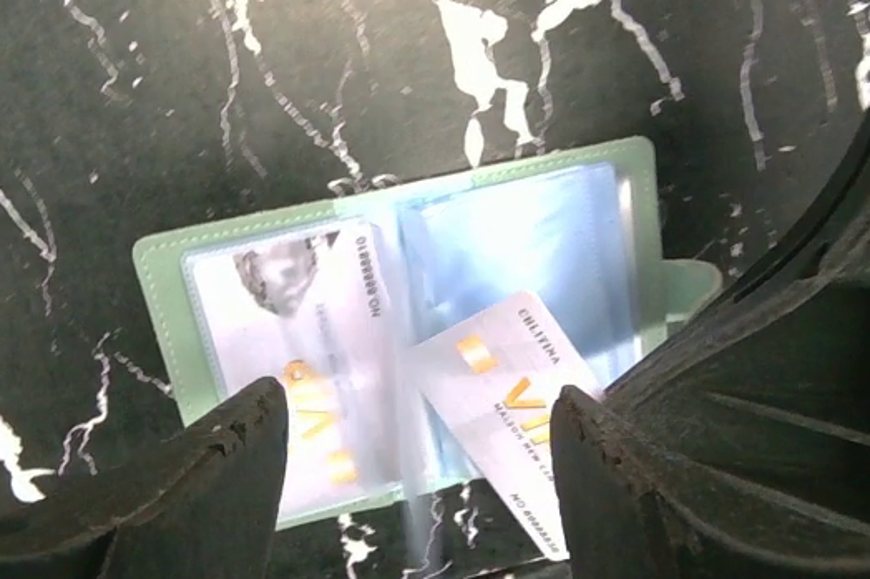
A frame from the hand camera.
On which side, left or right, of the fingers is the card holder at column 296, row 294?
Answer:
left
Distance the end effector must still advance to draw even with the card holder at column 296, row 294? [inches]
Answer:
2.4
